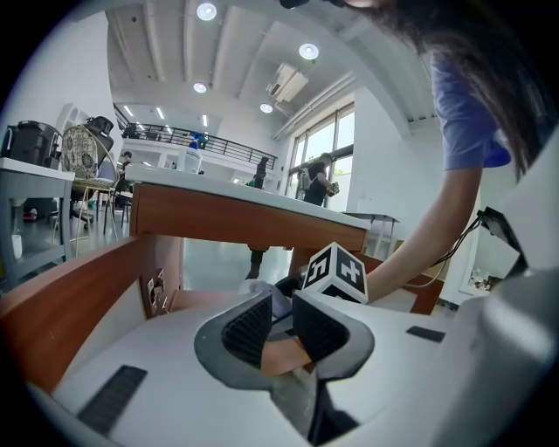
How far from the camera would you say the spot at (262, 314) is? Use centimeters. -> roughly 8.4 cm
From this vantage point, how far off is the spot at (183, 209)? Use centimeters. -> roughly 16.8 cm
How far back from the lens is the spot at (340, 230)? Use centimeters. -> roughly 32.5 cm
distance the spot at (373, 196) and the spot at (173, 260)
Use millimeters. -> roughly 2869 mm
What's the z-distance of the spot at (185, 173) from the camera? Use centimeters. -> roughly 16.2 cm
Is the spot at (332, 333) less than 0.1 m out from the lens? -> yes
